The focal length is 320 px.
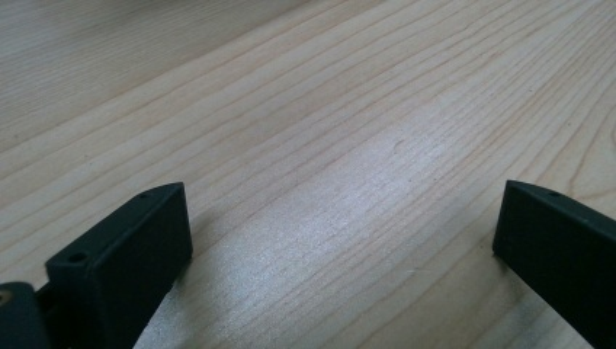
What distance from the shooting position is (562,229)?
0.233 feet

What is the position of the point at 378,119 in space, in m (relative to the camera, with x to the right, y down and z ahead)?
(0.032, -0.025, 0.146)

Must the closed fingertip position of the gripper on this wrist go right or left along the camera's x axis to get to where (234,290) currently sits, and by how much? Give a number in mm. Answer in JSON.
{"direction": "left", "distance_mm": 36}

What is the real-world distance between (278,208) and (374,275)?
44 millimetres

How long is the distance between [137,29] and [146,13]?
0.048 feet

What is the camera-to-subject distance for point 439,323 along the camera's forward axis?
0.346 ft

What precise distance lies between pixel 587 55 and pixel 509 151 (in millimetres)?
81

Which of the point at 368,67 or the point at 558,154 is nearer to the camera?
the point at 558,154

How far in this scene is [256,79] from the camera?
0.160m

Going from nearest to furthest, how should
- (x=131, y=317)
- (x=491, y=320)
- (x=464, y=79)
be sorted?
(x=131, y=317)
(x=491, y=320)
(x=464, y=79)

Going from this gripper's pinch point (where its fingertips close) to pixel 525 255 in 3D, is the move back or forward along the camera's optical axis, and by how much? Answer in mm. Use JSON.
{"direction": "back", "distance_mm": 30}

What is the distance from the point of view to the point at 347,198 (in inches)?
5.03

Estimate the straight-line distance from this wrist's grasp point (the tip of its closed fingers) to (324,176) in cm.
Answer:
2.1

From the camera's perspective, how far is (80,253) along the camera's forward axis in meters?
0.060

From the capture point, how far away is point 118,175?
135 millimetres

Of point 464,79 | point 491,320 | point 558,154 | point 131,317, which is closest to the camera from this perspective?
point 131,317

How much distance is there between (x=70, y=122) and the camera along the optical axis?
5.89 inches

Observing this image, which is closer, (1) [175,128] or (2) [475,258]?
(2) [475,258]

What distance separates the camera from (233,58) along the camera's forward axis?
16.7 centimetres

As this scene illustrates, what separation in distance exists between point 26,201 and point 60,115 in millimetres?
46

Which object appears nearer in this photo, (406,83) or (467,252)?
(467,252)

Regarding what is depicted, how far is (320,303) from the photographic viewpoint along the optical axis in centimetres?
11.0

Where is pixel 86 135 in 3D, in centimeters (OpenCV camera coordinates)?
(-10.3, -1.8, 14.6)

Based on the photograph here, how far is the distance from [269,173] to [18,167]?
0.367 feet

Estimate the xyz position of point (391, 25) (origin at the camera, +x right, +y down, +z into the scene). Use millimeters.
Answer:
(47, -84, 177)

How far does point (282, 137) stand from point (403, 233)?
0.066 metres

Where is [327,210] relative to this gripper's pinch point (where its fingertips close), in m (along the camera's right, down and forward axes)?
(-0.002, 0.007, 0.012)
